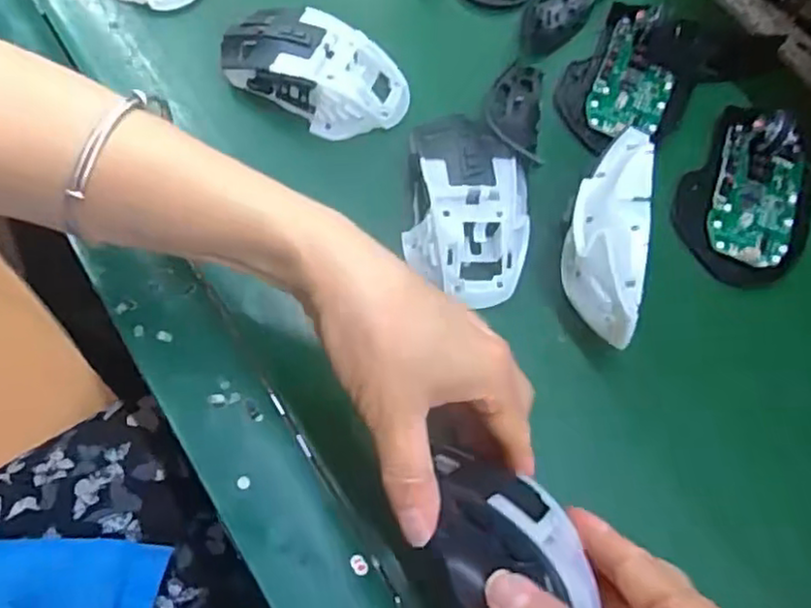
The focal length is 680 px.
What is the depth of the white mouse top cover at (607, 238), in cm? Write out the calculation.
Opposite edges: (633, 127), (606, 342)
Real size ~ 11.1 cm
Size in pixels = sqrt((633 - 606)**2 + (342 - 127)**2) = 217 px
Distance = focal length * real size / size in pixels = 680 * 11.1 / 217 = 34.8 cm
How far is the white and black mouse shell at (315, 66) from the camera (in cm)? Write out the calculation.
Opposite edges: (234, 22), (400, 122)
Real size ~ 11.6 cm
Size in pixels = sqrt((400 - 234)**2 + (122 - 22)**2) = 194 px
Distance = focal length * real size / size in pixels = 680 * 11.6 / 194 = 40.7 cm
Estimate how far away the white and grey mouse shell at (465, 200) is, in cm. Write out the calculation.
Opposite edges: (475, 118), (460, 301)
Real size ~ 10.1 cm
Size in pixels = sqrt((475 - 460)**2 + (301 - 118)**2) = 184 px
Distance = focal length * real size / size in pixels = 680 * 10.1 / 184 = 37.3 cm
